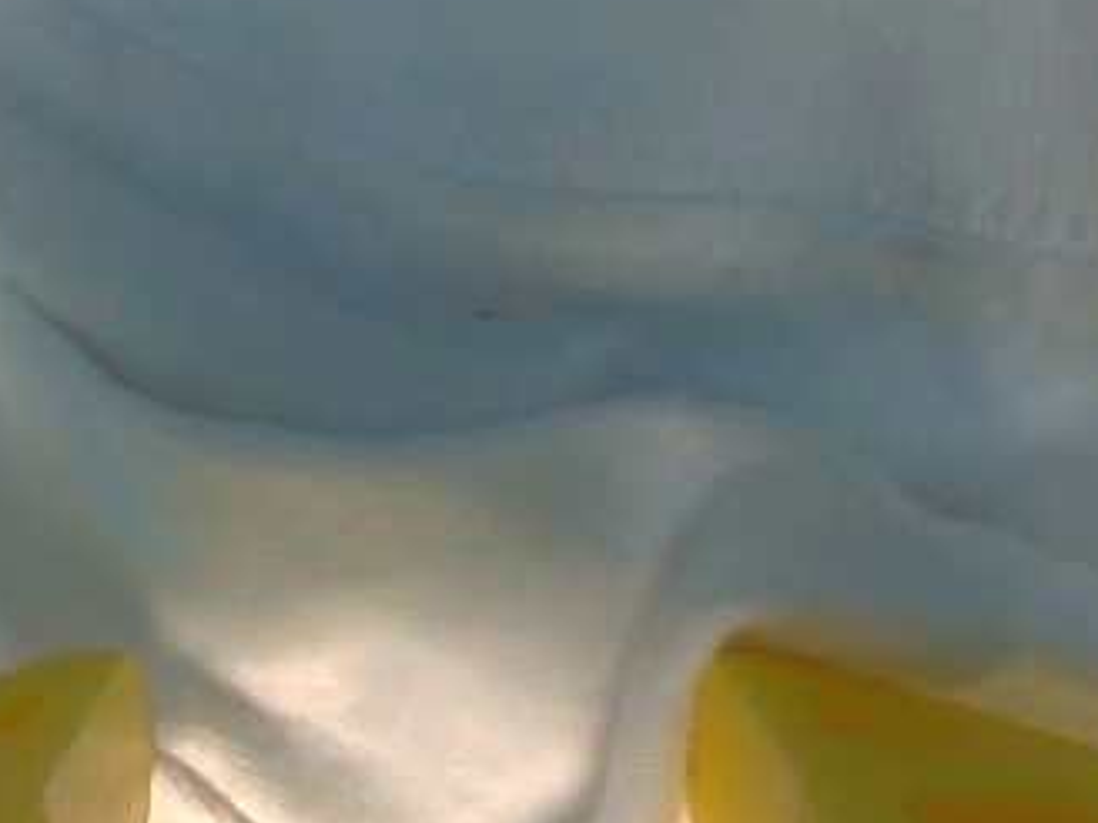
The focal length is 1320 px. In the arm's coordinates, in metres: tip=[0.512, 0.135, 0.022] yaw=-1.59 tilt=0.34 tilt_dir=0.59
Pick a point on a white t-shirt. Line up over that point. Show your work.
White t-shirt: at (426, 650)
Spot straight below the gripper: (416, 713)
Error right in the image ≈ 0.001 m
Error up in the image ≈ 0.005 m
Image right, in the arm's axes = (cos(yaw), sin(yaw)) = (cos(-1.59), sin(-1.59)) = (-0.019, -1.000)
Image up, in the arm's axes = (-sin(yaw), cos(yaw)) = (1.000, -0.019)
Move = error right × image right + error up × image up = 0.001 × (-0.019, -1.000) + 0.005 × (1.000, -0.019) = (0.005, -0.001) m
Target = tip + move = (0.512, 0.135) + (0.005, -0.001) = (0.517, 0.134) m
Length of the move = √(0.005² + (-0.001)²) = 0.005 m
Lined up before moving (within 0.02 m)? 0.005 < 0.02, so yes
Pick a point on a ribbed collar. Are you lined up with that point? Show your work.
Ribbed collar: at (728, 81)
Spot straight below the gripper: (416, 713)
Error right in the image ≈ 0.020 m
Error up in the image ≈ 0.044 m
Image right, in the arm's axes = (cos(yaw), sin(yaw)) = (cos(-1.59), sin(-1.59)) = (-0.019, -1.000)
Image up, in the arm's axes = (-sin(yaw), cos(yaw)) = (1.000, -0.019)
Move = error right × image right + error up × image up = 0.020 × (-0.019, -1.000) + 0.044 × (1.000, -0.019) = (0.044, -0.021) m
Target = tip + move = (0.512, 0.135) + (0.044, -0.021) = (0.556, 0.114) m
Length of the move = √(0.044² + (-0.021)²) = 0.049 m
Lined up (within 0.02 m)? 0.049 ≥ 0.02, so no
